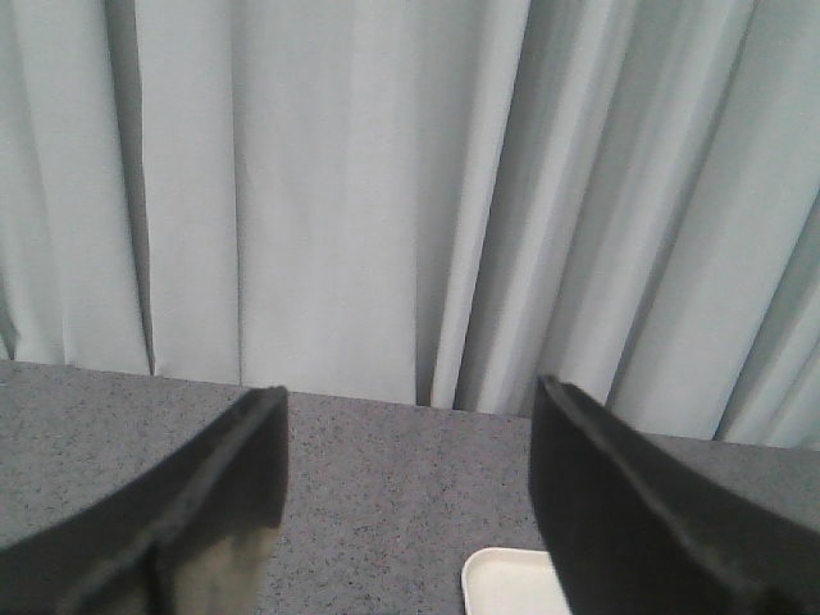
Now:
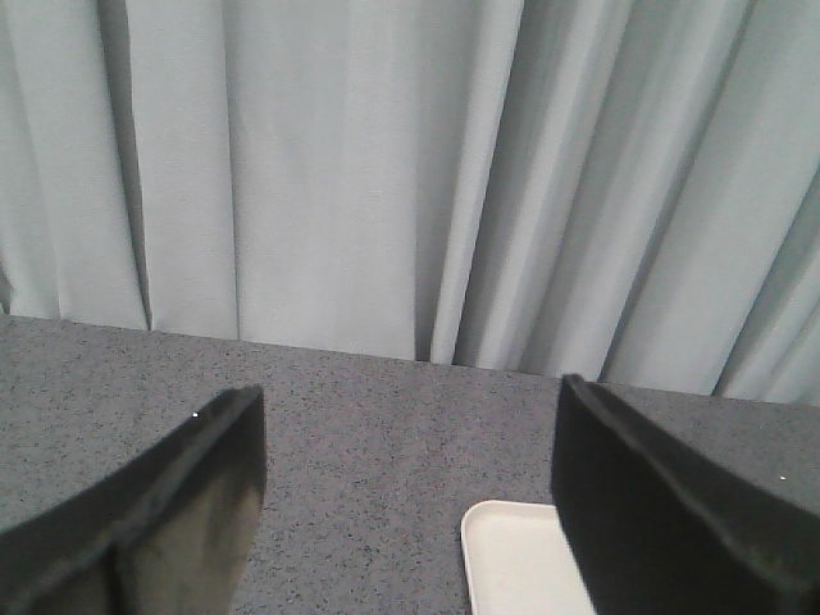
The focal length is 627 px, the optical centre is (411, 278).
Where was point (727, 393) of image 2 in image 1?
[728, 438]
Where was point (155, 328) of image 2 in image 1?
[158, 373]
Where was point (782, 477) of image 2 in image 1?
hidden
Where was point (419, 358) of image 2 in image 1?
[420, 402]
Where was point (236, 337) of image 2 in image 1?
[237, 382]
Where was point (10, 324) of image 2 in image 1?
[15, 370]
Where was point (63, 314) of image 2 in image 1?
[67, 360]
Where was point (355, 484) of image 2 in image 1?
[355, 531]
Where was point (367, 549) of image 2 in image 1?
[367, 597]
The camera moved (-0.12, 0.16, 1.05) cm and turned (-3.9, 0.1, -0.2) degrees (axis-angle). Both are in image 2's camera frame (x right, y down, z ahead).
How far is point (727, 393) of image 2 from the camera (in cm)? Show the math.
Same point in image 1: (728, 438)
Lens distortion: small
With the camera's turn undone = (728, 438) rotated by (3.9, -0.1, 0.2) degrees = (721, 394)
Shift in x = 721 - 727 = -6 px, too small to triangulate
Depth by eye ≈ 74.5 cm
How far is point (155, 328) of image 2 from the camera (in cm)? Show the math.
Same point in image 1: (158, 373)
Lens distortion: small
With the camera's turn undone = (158, 373) rotated by (3.9, -0.1, 0.2) degrees = (158, 329)
Shift in x = 158 - 155 = 3 px, too small to triangulate
Depth by eye ≈ 65.8 cm
